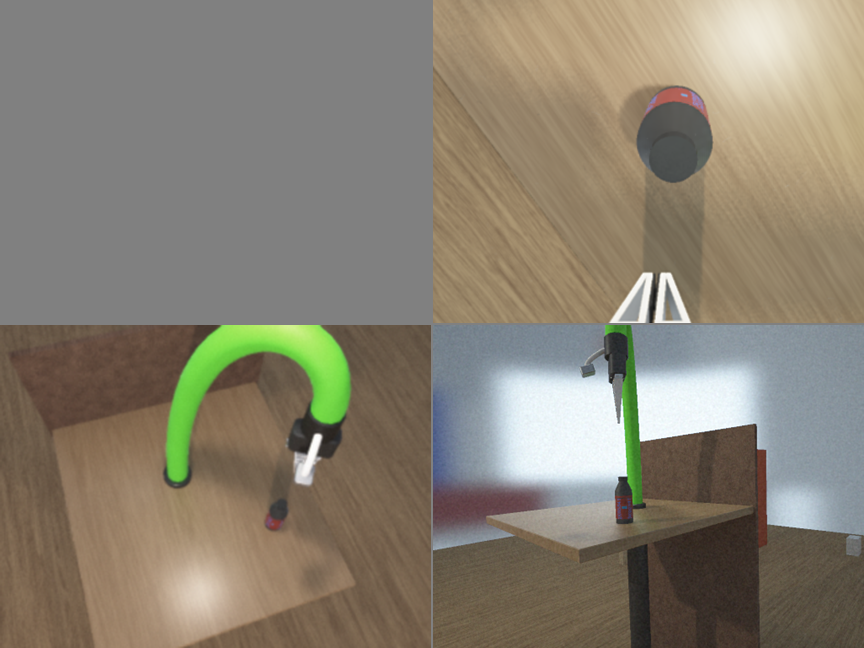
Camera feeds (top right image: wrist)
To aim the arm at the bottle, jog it 0.1 in to the right and 0.3 in up.
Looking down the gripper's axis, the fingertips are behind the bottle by 6.5 in.
